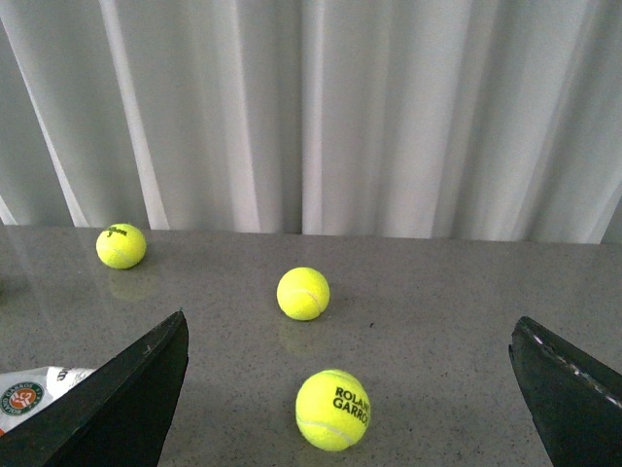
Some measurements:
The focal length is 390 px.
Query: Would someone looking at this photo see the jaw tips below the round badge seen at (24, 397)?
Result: No.
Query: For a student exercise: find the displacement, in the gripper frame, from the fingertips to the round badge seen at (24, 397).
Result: 27.2 centimeters left; 23.4 centimeters down; 15.5 centimeters forward.
